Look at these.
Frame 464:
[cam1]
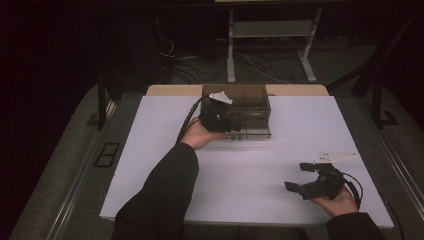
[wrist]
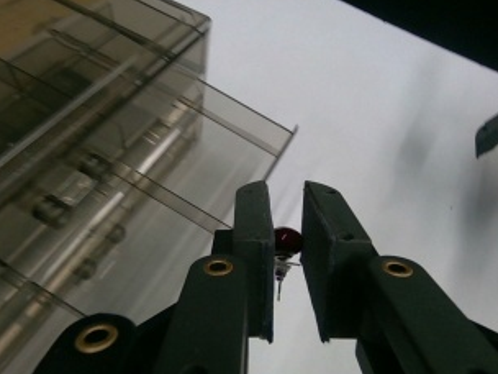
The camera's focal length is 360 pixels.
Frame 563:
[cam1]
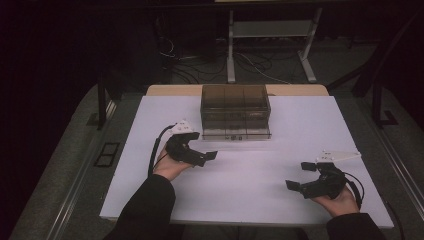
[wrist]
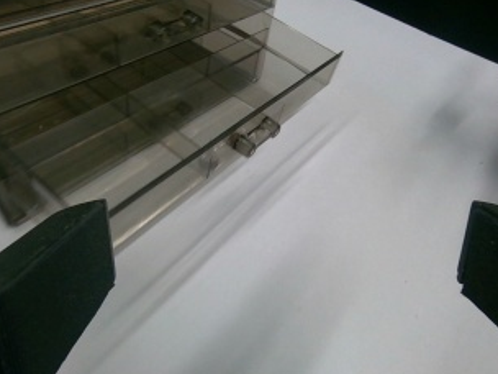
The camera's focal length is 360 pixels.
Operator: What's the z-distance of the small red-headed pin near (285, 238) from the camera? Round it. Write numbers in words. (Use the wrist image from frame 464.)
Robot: Four inches
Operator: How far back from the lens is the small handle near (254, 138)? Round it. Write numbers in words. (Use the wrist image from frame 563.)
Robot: Eight inches
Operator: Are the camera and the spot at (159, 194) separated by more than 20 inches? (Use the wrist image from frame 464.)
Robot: No
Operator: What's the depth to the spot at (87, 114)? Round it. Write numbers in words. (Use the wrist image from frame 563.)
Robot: Eight inches
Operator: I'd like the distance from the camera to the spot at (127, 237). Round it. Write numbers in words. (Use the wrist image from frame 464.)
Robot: Nine inches
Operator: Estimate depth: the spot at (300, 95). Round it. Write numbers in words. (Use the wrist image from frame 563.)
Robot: Ten inches
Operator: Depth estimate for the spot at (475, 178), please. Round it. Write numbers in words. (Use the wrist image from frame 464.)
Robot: Twelve inches
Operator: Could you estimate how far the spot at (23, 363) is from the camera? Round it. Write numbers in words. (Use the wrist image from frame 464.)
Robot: Seven inches
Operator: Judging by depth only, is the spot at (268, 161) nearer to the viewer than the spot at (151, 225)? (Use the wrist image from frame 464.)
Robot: No
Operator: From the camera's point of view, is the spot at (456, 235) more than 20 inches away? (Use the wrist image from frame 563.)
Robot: No
